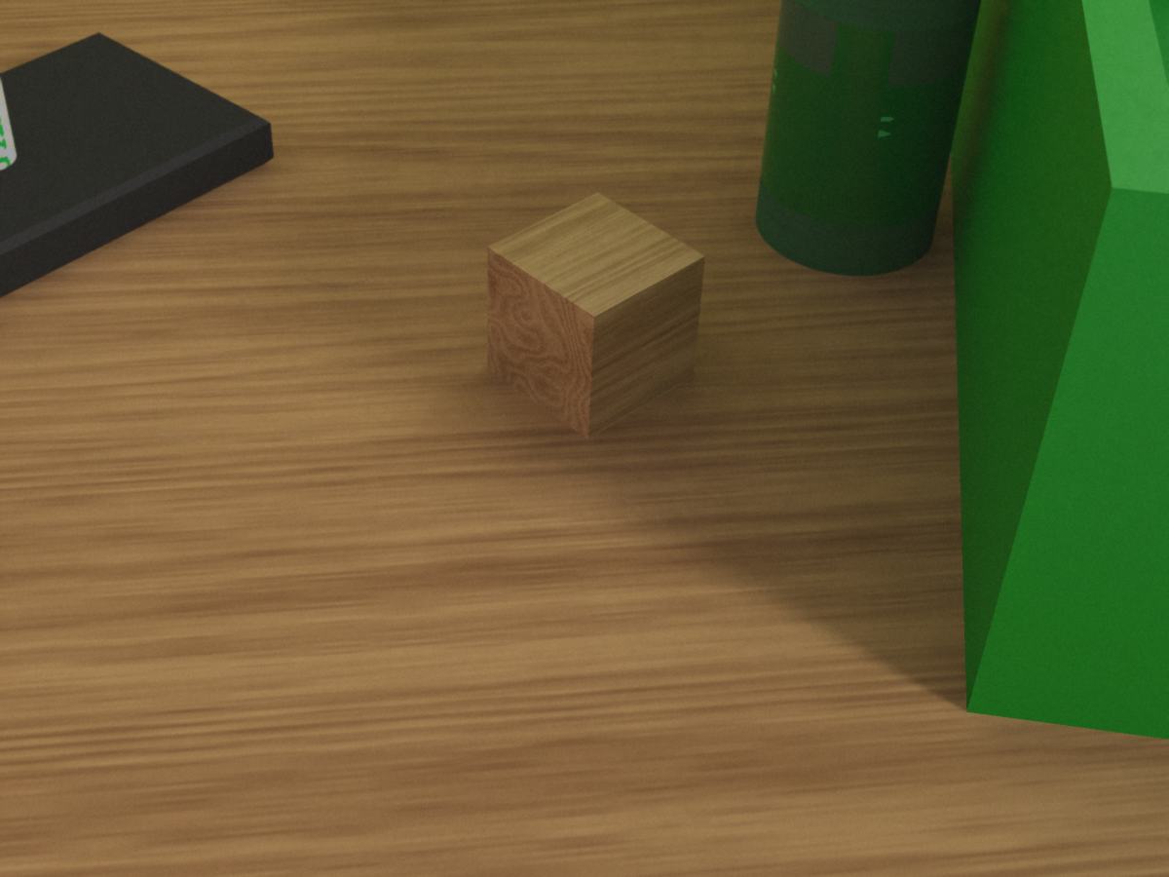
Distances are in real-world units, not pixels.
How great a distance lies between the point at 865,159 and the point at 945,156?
2.6 centimetres

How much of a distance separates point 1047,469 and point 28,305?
256 mm

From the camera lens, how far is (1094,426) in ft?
0.934

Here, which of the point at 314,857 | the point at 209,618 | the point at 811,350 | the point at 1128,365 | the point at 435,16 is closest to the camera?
the point at 1128,365

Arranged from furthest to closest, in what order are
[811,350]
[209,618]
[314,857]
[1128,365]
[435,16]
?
[435,16] > [811,350] > [209,618] > [314,857] > [1128,365]

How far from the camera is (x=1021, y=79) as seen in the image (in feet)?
1.204

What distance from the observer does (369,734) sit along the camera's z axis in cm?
32.4

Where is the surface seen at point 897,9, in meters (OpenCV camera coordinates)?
(0.073, -0.099, 0.396)

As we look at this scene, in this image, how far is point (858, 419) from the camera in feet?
1.314

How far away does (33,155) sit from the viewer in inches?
17.60

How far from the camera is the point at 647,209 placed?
465 mm

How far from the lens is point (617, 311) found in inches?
14.72

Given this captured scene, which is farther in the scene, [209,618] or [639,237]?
[639,237]

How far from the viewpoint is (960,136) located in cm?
47.4

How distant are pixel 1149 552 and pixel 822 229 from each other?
0.160m

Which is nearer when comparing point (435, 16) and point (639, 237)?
point (639, 237)

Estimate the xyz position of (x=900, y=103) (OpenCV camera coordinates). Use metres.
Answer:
(0.076, -0.081, 0.412)

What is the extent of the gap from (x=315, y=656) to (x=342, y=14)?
0.274 meters

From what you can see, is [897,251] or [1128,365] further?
[897,251]

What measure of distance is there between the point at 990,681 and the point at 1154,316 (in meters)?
0.089

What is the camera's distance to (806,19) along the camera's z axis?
1.340 ft

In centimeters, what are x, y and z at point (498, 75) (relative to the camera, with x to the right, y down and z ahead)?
(-2.6, -11.0, 51.9)

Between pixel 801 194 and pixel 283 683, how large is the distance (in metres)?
0.188
